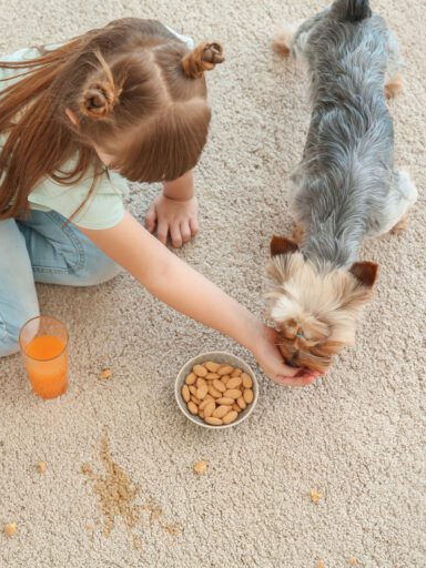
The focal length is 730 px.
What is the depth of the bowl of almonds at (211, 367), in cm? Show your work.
Endpoints: (173, 390), (258, 390)
True size ~ 16.1 cm
Size in the image = 258 - 173 = 85 px
Distance = focal length * true size / size in the image = 730 * 16.1 / 85 = 138.3 cm
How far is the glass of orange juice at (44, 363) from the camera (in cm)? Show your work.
Endpoints: (38, 315), (56, 398)
True size ~ 15.6 cm
Size in the image = sqrt((56 - 38)**2 + (398 - 315)**2) = 85 px
Distance = focal length * true size / size in the image = 730 * 15.6 / 85 = 134.0 cm
